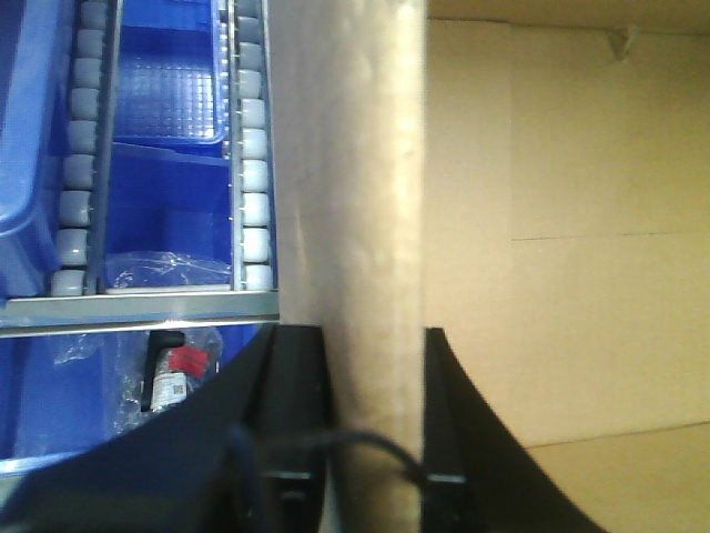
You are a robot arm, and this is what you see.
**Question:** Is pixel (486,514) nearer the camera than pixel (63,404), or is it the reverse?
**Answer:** Pixel (486,514).

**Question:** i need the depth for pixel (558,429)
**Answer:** ~34.3 cm.

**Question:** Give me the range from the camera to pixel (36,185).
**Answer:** ~31.5 cm.

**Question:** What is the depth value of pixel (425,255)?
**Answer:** ~32.5 cm.

